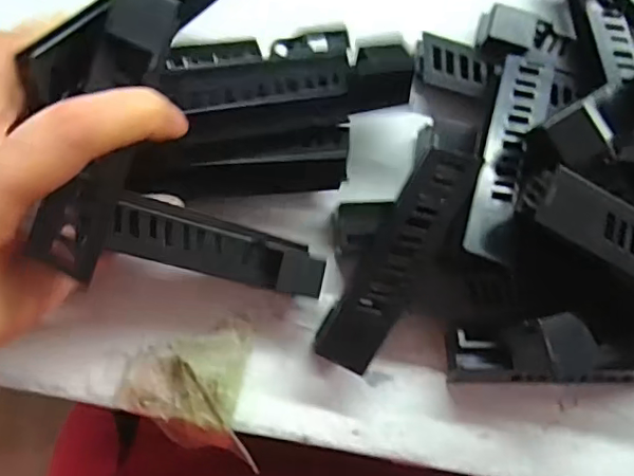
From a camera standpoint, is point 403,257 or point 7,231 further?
point 403,257

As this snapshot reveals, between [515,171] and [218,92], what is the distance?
121mm

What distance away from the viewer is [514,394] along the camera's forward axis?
0.888ft

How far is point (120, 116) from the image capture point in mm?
188

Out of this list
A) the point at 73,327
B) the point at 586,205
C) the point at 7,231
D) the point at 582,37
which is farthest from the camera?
the point at 582,37

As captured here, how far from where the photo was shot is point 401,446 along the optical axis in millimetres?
262

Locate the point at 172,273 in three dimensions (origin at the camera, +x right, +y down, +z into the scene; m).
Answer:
(-0.060, 0.015, 0.255)

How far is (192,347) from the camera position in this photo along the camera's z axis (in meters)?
0.249

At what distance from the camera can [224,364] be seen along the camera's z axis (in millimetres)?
253

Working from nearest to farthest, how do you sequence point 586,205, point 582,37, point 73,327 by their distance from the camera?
point 586,205, point 73,327, point 582,37

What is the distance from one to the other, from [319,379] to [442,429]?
0.189ft

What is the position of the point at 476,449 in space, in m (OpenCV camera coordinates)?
(0.069, 0.091, 0.265)

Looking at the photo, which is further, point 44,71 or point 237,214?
point 237,214

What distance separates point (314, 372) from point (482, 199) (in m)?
0.101

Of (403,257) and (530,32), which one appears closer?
(403,257)

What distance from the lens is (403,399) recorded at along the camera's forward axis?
0.870 ft

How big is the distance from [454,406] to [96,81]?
193mm

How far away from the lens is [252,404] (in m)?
0.258

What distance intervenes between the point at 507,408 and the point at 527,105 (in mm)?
131

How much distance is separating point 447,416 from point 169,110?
0.172 meters

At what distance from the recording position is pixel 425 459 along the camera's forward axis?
26.2 centimetres

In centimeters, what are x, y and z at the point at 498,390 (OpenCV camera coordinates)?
(8.0, 6.7, 27.0)

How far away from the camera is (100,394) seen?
0.823 feet
